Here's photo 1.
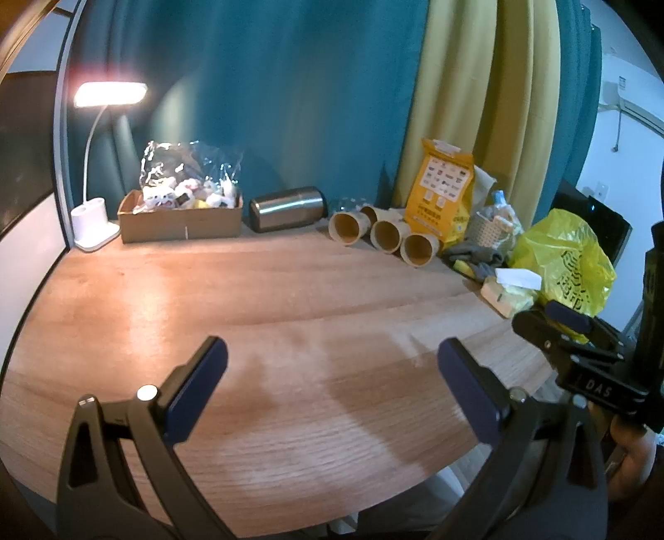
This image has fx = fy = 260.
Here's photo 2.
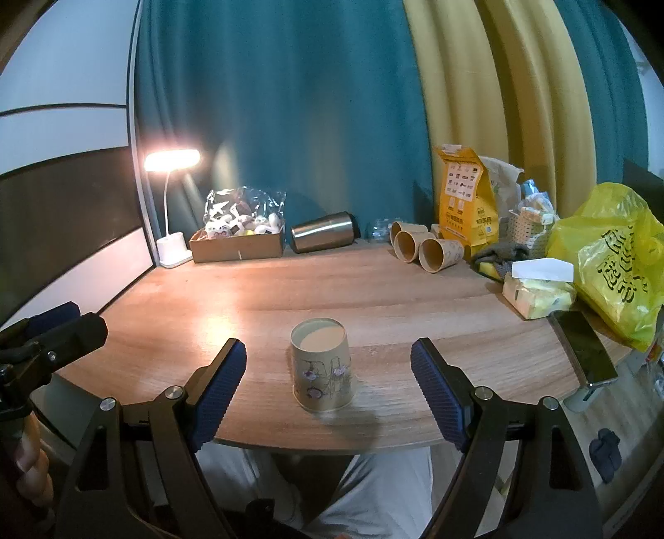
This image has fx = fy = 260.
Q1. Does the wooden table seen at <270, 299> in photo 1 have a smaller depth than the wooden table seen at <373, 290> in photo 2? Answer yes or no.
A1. yes

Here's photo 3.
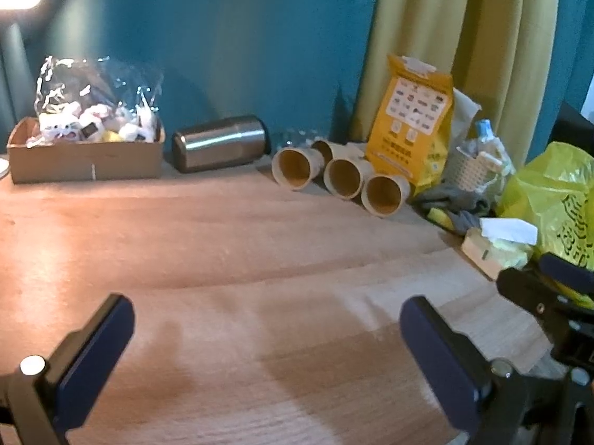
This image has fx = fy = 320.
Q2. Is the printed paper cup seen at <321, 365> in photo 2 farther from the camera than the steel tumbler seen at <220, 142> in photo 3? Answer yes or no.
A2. no

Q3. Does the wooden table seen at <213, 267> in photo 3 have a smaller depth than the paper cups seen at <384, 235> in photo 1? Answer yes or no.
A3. yes

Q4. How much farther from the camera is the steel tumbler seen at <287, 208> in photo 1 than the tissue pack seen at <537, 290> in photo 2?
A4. 211 mm

